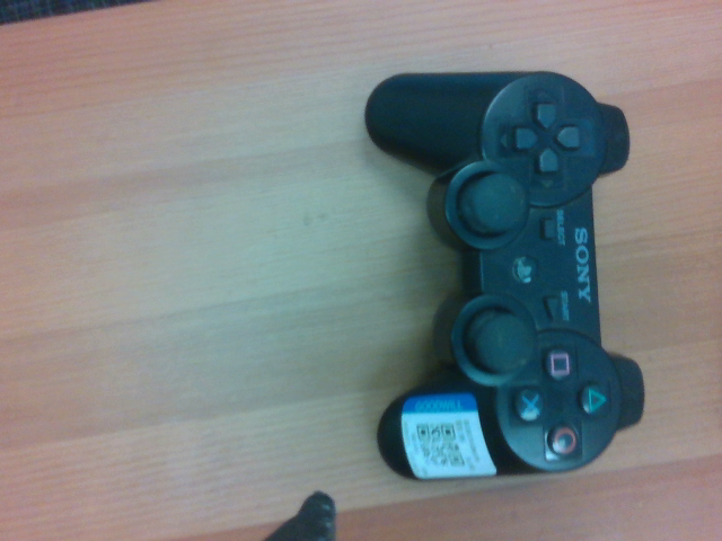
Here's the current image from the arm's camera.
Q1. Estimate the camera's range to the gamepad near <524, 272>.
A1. I'd estimate 224 mm.

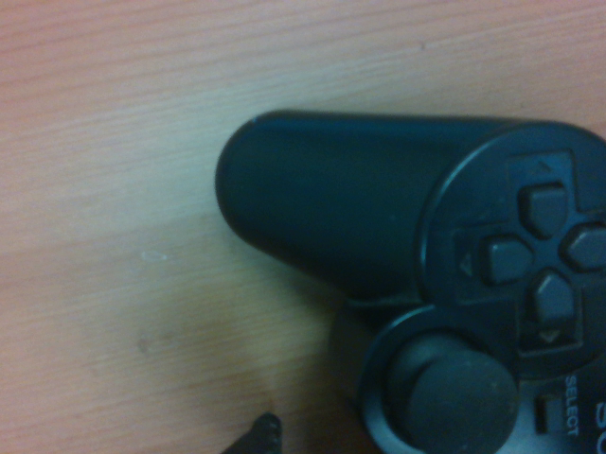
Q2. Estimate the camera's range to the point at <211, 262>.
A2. I'd estimate 126 mm.

